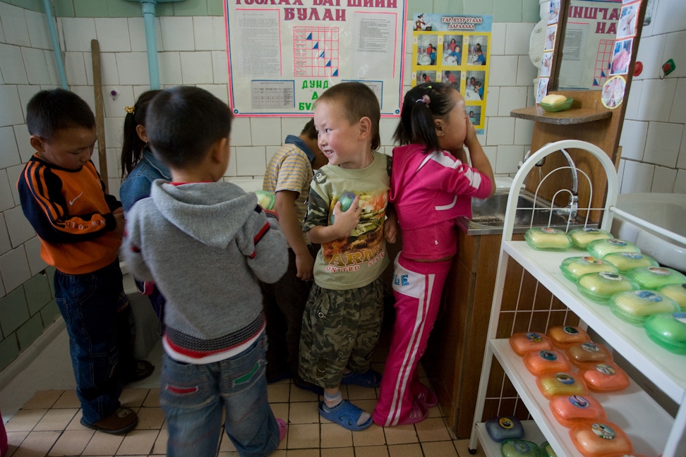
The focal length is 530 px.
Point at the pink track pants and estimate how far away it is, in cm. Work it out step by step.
Location: (408, 335)
Endpoints: (389, 425), (424, 261)
Apparent size = sqrt((424 - 389)^2 + (425 - 261)^2) = 168 px
Real size ≈ 51.7 cm
Distance = focal length * real size / apparent size = 530 * 51.7 / 168 = 163.1 cm
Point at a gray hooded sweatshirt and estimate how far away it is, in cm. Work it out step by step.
Location: (205, 261)
Endpoints: (178, 185), (234, 346)
Apparent size = sqrt((234 - 178)^2 + (346 - 185)^2) = 170 px
Real size ≈ 38.8 cm
Distance = focal length * real size / apparent size = 530 * 38.8 / 170 = 121.0 cm
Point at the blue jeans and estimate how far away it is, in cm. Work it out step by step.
Location: (97, 336)
Endpoints: (92, 272), (104, 417)
Apparent size = sqrt((104 - 92)^2 + (417 - 272)^2) = 145 px
Real size ≈ 44.7 cm
Distance = focal length * real size / apparent size = 530 * 44.7 / 145 = 163.4 cm
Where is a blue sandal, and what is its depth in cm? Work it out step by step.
Location: (344, 415)
Endpoints: (319, 407), (371, 424)
Apparent size = sqrt((371 - 319)^2 + (424 - 407)^2) = 55 px
Real size ≈ 17.9 cm
Distance = focal length * real size / apparent size = 530 * 17.9 / 55 = 172.5 cm
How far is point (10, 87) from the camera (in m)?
1.944
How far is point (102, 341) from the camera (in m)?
1.616
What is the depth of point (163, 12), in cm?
218.3
